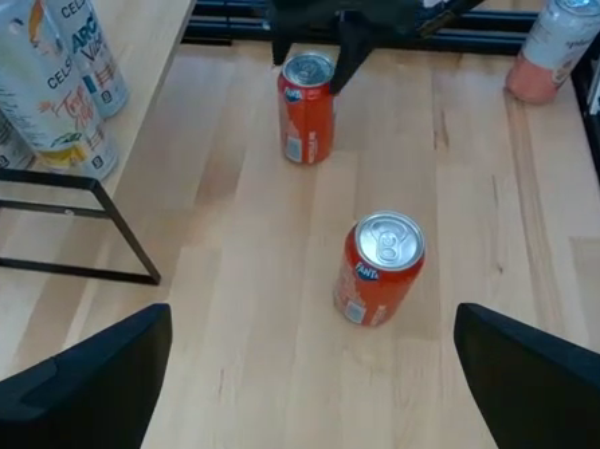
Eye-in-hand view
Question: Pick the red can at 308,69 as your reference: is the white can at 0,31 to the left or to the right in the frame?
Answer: Left

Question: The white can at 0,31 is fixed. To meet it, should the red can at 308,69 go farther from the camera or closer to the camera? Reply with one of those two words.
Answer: Closer

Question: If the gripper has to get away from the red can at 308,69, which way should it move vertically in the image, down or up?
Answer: Down

